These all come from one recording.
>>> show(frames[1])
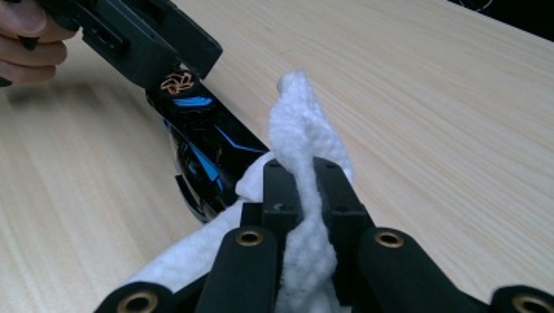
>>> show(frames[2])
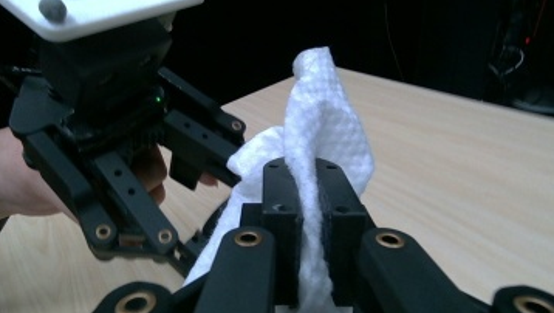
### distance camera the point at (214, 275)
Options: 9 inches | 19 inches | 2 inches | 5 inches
2 inches

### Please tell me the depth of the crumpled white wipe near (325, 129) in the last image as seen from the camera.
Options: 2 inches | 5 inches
5 inches

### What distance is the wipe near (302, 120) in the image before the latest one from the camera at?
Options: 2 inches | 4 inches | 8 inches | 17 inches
4 inches

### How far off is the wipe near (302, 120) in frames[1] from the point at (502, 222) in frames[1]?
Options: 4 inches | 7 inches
7 inches

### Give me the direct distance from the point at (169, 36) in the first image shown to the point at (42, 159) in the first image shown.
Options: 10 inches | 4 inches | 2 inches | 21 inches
4 inches

